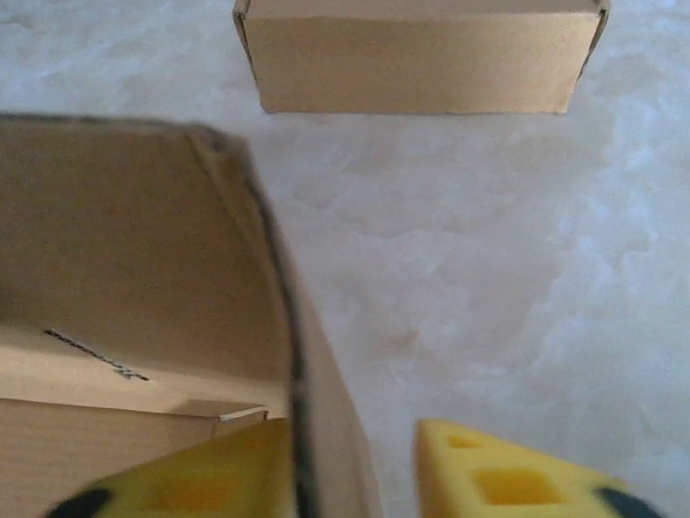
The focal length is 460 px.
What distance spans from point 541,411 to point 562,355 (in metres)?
0.023

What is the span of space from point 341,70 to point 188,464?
7.27 inches

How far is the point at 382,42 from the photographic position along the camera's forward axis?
197 mm

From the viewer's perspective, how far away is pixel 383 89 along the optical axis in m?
0.218

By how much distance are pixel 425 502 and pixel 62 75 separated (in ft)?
0.963

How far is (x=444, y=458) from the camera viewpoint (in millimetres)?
72

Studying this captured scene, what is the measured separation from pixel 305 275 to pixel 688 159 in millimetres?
179

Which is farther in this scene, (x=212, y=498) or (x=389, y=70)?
(x=389, y=70)

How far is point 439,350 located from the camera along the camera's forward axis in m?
0.175

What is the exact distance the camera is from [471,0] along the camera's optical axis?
0.612 feet

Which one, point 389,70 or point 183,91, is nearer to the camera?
point 389,70

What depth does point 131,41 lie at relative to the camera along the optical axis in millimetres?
272

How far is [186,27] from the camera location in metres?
0.274

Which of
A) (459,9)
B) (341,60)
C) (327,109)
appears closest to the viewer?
(459,9)

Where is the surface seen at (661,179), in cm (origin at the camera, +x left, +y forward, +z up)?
(-14.0, 20.0, 3.5)

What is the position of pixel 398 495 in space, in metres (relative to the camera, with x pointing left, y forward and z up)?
(-0.018, 0.154, -0.080)

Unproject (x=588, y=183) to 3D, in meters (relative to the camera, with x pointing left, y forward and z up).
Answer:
(-0.108, 0.202, 0.034)

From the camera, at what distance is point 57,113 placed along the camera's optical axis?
0.251 meters

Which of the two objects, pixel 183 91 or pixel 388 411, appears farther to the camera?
pixel 183 91

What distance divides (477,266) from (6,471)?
18.4 centimetres

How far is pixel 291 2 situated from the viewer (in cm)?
19.6

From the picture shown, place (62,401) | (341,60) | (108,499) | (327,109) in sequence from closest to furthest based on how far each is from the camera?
(108,499) < (62,401) < (341,60) < (327,109)
